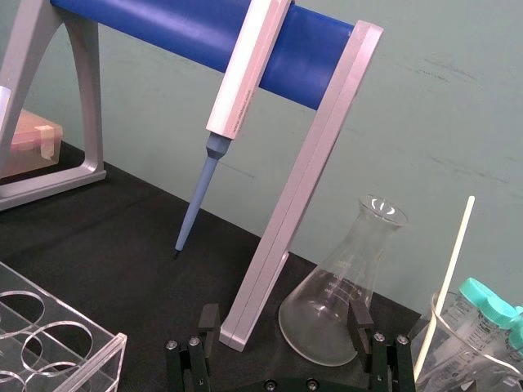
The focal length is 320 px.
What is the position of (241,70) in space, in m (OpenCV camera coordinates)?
(-0.016, -0.091, 0.224)

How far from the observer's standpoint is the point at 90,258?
31.5 centimetres

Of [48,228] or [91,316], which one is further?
[48,228]

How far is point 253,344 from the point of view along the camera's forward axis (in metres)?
0.289

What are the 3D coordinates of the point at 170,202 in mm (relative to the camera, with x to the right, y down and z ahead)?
(-133, 1, 458)

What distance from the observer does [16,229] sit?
31.5 cm

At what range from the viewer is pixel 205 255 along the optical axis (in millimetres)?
377

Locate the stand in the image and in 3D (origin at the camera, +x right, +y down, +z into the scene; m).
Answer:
[311, 163], at (0.035, -0.028, 0.245)

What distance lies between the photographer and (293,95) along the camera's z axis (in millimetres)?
250

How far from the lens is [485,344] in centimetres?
24.5

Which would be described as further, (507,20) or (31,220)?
(507,20)

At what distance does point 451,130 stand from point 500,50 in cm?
13.4

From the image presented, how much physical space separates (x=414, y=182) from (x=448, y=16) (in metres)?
0.279

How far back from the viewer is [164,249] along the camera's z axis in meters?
0.364

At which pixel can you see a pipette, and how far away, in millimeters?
[246,74], 226 millimeters

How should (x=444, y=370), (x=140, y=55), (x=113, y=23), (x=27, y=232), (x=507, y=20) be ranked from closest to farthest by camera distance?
(x=444, y=370), (x=113, y=23), (x=27, y=232), (x=507, y=20), (x=140, y=55)

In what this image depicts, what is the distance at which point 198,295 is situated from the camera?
0.319 m

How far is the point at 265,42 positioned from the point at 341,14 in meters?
0.415

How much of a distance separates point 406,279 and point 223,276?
46.1 centimetres
